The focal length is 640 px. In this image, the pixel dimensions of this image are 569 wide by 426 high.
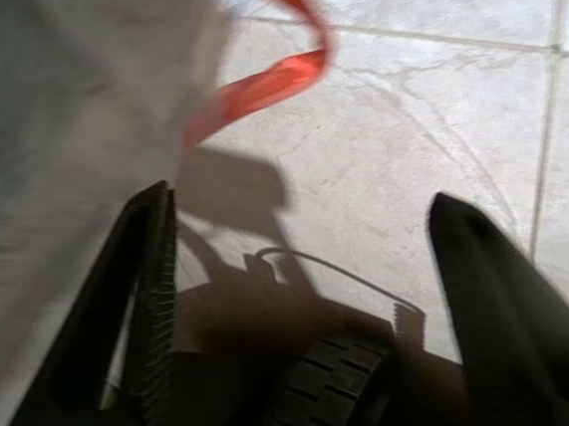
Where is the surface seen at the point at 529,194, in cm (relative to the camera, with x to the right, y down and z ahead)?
(12.3, -0.9, 33.0)

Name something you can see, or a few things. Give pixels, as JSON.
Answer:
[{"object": "orange strip", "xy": [263, 81]}]

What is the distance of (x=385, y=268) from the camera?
1.443 feet

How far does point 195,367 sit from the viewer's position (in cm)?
58.6

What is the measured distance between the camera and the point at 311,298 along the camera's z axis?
52.7cm

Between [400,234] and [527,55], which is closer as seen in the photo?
[527,55]

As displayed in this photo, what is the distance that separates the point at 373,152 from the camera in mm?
362

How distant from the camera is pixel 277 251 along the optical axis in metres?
0.495

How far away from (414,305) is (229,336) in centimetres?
26.7

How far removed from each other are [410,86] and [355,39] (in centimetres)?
3.5

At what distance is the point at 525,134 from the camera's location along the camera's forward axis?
0.304 meters

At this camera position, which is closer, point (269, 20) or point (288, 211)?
point (269, 20)

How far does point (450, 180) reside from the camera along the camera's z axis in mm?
349

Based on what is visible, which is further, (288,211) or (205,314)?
(205,314)

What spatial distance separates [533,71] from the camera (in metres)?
0.278

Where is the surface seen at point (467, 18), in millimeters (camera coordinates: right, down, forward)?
(76, -81, 275)

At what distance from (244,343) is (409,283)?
0.273m

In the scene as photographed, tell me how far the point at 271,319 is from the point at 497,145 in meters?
0.326
